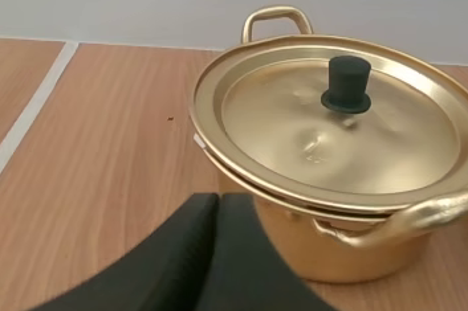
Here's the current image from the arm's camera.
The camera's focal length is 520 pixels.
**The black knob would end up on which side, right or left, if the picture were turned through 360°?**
right

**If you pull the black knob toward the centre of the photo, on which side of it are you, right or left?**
left

